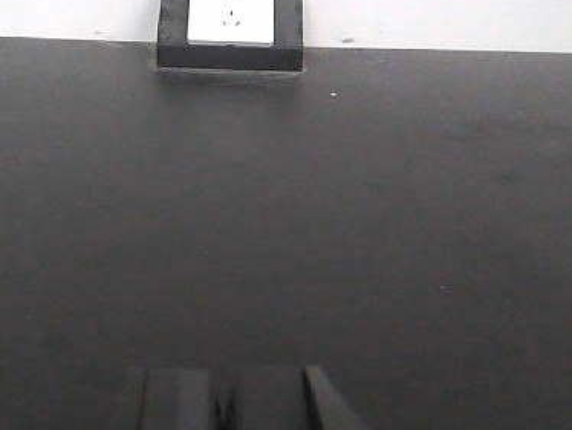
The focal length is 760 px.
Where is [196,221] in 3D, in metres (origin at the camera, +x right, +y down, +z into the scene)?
(-0.058, 0.004, 0.486)

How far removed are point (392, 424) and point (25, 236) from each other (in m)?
0.25

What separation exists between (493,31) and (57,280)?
0.61m

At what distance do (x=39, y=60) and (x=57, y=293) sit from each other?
419 mm

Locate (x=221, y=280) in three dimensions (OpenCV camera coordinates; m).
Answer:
(-0.037, 0.037, 0.429)

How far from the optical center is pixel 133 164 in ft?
1.82

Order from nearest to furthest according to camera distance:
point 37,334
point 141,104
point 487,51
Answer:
point 37,334 < point 141,104 < point 487,51

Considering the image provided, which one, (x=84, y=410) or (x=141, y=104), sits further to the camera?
(x=141, y=104)

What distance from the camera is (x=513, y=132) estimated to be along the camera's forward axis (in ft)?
2.14

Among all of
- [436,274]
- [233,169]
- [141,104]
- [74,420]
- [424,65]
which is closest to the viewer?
[74,420]

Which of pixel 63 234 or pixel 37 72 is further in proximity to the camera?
pixel 37 72

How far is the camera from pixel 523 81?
770mm

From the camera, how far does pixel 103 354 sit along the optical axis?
1.196 feet

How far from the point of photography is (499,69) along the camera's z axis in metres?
0.80

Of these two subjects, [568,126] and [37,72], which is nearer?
[568,126]

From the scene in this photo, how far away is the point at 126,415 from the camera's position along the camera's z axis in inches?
3.89

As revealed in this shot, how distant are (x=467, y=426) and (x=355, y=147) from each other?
0.995 ft

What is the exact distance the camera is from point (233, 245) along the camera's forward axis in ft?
1.52

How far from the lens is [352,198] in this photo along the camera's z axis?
530 mm

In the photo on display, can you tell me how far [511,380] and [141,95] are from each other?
434 millimetres

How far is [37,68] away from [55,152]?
208 mm

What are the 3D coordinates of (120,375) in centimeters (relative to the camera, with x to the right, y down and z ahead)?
(-7.8, 7.6, 35.3)

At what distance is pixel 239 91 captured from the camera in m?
0.71
